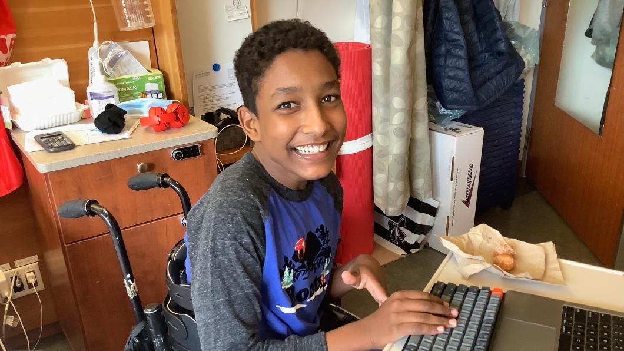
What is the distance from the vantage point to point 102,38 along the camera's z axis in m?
1.80

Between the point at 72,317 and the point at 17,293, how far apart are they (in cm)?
38

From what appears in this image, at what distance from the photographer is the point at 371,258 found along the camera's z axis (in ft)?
3.50

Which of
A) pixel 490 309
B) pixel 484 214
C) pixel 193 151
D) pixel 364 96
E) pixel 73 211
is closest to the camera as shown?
pixel 490 309

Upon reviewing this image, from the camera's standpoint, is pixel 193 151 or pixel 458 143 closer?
pixel 193 151

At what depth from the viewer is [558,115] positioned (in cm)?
271

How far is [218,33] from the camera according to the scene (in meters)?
2.05

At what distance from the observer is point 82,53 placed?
178 centimetres

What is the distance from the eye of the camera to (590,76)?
2416 millimetres

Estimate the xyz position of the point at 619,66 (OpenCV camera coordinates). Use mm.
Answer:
(1246, -442, 2025)

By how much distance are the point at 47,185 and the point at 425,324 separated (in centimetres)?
111

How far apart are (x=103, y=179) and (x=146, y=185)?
0.39 meters

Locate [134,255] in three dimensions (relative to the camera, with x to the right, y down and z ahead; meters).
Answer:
(-0.56, 0.25, 1.57)

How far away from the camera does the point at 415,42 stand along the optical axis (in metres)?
2.01

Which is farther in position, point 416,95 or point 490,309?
point 416,95

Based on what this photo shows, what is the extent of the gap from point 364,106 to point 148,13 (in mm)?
902

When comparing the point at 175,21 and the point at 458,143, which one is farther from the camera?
the point at 458,143

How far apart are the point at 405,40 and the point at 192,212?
1.32 meters

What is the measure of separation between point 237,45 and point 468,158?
1.12 metres

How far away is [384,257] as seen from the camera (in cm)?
237

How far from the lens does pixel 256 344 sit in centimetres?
82

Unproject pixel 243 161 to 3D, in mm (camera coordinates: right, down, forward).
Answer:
(-131, -26, 953)

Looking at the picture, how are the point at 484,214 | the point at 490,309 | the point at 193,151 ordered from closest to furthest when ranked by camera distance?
the point at 490,309 → the point at 193,151 → the point at 484,214
